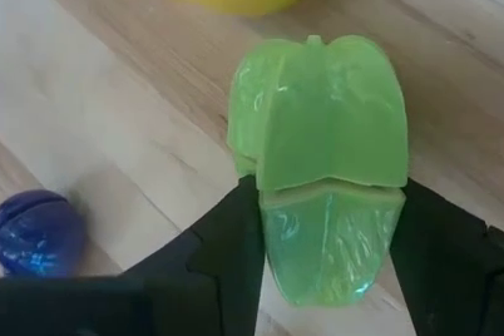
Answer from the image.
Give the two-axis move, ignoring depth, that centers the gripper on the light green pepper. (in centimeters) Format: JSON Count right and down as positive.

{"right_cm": -0.3, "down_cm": -2.0}

